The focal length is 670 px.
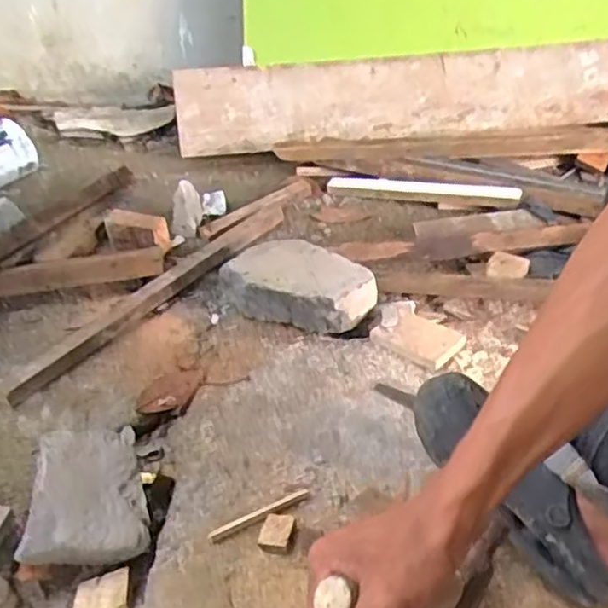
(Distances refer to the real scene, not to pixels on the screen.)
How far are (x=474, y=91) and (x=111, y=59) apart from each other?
2.706 feet

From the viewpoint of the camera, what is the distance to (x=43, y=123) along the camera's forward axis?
1.529 metres

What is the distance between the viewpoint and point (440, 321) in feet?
3.168

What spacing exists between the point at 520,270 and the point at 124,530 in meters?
0.674

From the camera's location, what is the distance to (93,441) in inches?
28.39

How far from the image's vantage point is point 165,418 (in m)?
0.872

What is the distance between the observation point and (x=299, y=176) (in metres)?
1.311

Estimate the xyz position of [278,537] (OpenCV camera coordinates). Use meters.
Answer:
(-0.026, 0.237, 0.667)

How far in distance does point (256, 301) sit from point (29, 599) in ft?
1.504

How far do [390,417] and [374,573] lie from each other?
1.520ft

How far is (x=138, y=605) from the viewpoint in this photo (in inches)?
26.33

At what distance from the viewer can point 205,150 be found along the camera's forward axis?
139.0cm

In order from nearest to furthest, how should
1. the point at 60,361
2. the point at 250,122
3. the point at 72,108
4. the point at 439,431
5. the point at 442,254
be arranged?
the point at 439,431 → the point at 60,361 → the point at 442,254 → the point at 250,122 → the point at 72,108

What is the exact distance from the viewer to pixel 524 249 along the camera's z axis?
3.490 ft

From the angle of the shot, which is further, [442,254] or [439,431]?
[442,254]

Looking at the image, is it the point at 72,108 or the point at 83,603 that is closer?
the point at 83,603

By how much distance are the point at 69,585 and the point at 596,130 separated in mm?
1207

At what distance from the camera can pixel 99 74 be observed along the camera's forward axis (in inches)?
63.11

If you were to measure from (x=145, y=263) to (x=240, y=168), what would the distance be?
1.332ft

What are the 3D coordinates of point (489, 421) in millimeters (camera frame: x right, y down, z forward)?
(104, 66, 365)

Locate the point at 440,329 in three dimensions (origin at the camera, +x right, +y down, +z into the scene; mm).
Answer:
(192, 36, 929)

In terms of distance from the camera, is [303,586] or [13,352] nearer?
[303,586]

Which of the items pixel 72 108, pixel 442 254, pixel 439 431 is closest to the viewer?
pixel 439 431
